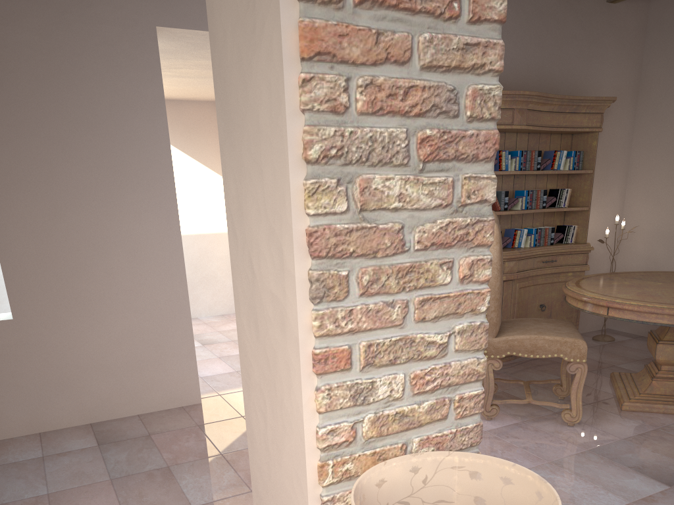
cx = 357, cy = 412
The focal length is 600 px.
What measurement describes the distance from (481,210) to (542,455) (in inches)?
87.3

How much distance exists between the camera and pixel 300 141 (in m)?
1.01

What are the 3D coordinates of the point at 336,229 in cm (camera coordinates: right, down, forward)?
(-4, -33, 108)

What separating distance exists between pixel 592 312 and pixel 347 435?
9.26 ft

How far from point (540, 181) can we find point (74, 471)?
412 centimetres

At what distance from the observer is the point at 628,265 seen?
5.60 m

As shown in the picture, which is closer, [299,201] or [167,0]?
[299,201]

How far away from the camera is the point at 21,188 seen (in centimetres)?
325

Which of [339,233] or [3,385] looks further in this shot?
[3,385]

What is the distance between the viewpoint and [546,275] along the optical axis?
4.97 meters

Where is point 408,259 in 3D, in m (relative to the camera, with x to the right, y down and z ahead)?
(0.10, -0.30, 1.18)

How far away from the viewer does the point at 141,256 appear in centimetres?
365

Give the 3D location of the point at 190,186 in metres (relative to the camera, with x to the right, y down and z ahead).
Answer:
(-1.79, -2.42, 6.40)

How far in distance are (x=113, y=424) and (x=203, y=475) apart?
106cm

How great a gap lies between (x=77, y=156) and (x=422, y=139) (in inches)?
116

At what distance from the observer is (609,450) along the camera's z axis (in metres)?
3.26

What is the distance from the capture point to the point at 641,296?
11.5 ft

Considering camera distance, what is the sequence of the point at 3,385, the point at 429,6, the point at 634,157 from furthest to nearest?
1. the point at 634,157
2. the point at 3,385
3. the point at 429,6

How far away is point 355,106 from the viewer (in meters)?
1.03

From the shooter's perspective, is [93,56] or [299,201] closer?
[299,201]

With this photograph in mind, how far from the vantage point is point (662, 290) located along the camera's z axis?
3.66 metres

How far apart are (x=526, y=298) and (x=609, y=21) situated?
7.58 ft

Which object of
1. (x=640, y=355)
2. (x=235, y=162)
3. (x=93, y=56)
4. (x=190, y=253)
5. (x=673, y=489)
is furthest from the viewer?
(x=190, y=253)
